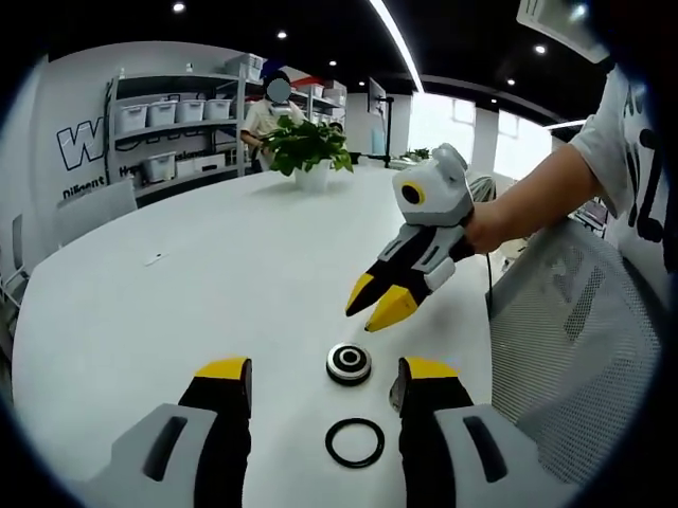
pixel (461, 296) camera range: 31.0 centimeters
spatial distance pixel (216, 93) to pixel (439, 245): 305.1 centimeters
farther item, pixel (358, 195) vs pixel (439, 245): pixel (358, 195)
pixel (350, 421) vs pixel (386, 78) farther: pixel (386, 78)
